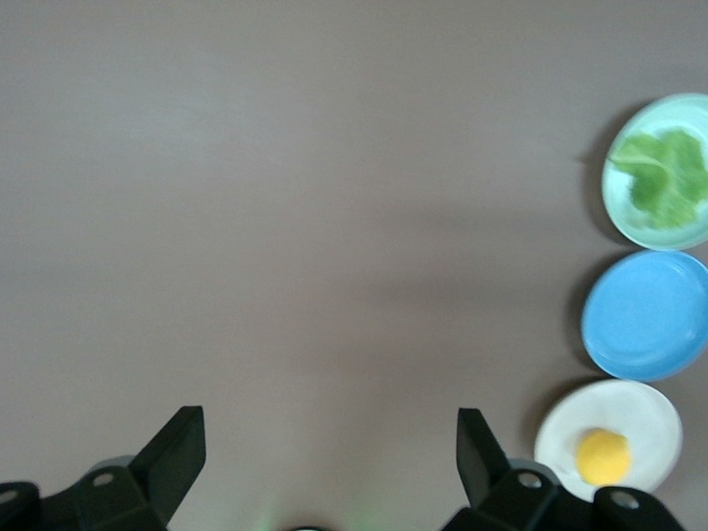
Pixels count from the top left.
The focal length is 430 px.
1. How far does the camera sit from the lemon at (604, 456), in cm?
64.8 centimetres.
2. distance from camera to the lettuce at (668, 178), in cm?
55.9 centimetres.
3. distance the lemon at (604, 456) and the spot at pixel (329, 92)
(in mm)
663 millimetres.
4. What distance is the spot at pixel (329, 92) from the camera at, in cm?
53.7 centimetres.
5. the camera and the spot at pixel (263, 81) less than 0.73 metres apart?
Yes.
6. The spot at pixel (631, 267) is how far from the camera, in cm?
60.3 centimetres.
